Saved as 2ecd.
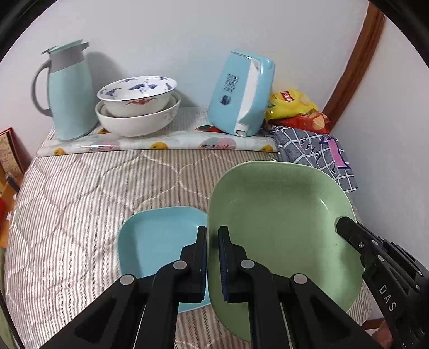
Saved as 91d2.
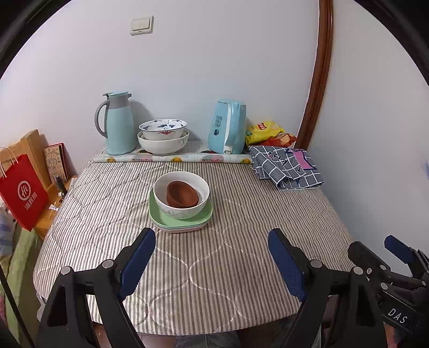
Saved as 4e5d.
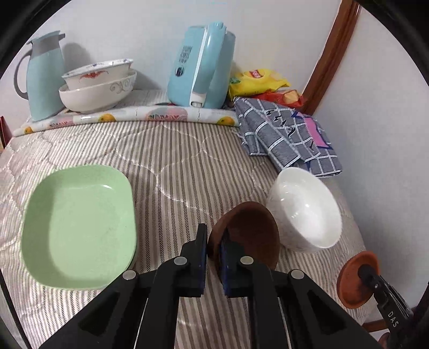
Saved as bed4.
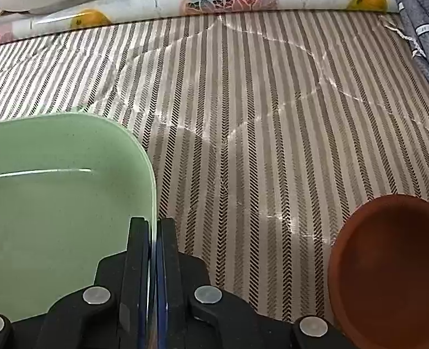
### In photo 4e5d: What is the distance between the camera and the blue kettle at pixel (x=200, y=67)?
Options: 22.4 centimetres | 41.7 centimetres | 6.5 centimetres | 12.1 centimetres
22.4 centimetres

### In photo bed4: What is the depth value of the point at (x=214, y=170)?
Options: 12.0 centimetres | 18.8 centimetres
18.8 centimetres

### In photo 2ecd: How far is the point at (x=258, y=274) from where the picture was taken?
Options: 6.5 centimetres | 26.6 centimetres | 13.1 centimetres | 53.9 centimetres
6.5 centimetres

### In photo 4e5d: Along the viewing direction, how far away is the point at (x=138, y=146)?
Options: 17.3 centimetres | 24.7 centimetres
24.7 centimetres

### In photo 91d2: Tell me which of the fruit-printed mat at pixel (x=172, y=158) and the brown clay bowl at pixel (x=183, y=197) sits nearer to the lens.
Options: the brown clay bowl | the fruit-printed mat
the brown clay bowl

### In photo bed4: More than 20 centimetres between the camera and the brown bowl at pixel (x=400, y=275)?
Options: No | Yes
No

